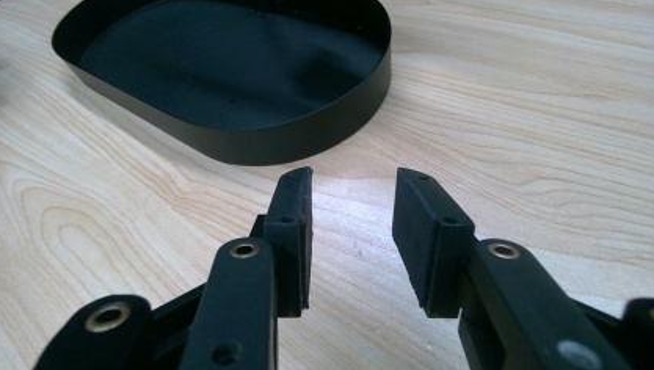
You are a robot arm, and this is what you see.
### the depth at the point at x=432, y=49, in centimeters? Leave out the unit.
23.4

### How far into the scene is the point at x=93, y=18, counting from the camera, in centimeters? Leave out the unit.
31.2

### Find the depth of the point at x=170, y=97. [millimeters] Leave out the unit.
245

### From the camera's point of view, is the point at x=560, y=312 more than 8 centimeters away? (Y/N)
N

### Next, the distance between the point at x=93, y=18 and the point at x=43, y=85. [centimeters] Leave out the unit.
7.8

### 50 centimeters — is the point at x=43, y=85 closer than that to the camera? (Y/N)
Y

